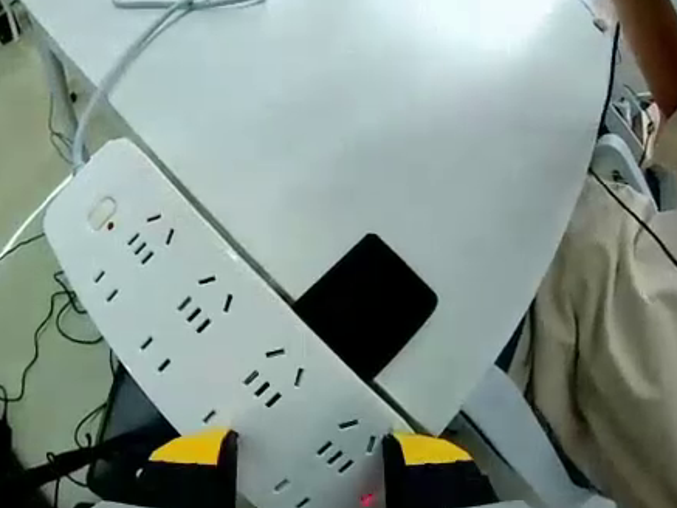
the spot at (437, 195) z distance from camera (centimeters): 18.1
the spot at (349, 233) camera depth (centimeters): 16.3
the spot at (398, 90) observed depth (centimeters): 20.8
